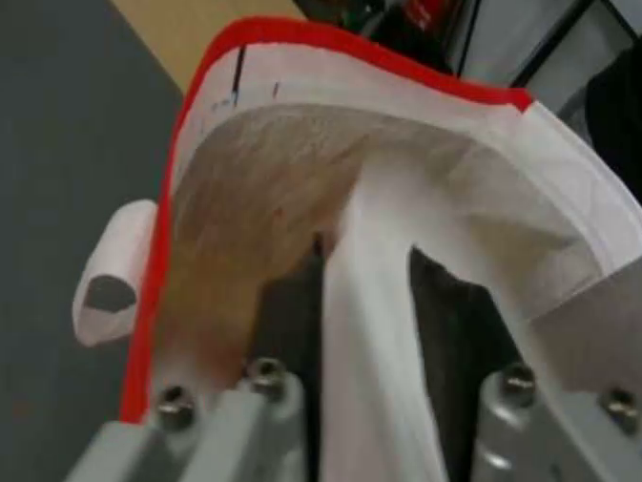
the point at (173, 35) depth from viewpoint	0.560 m
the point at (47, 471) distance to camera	0.322 m
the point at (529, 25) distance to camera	2.415 m
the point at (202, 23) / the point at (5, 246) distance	0.324 m
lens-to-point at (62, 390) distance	0.347 m
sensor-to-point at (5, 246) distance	0.368 m
